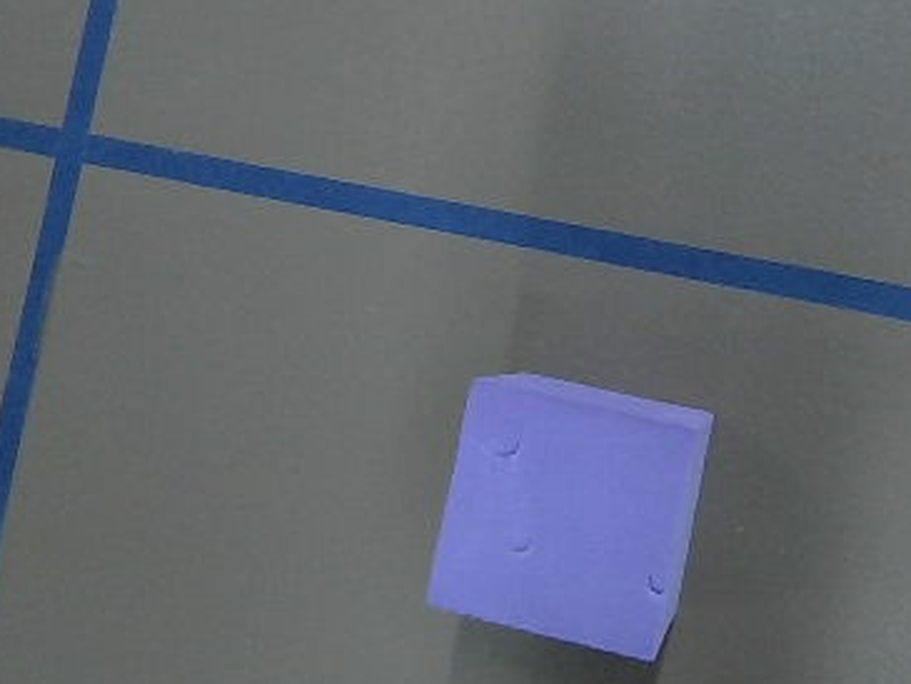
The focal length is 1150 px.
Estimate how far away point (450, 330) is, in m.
0.363
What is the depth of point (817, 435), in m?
0.344
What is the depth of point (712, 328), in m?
0.351
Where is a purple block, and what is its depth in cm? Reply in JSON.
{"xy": [577, 480], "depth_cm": 29.4}
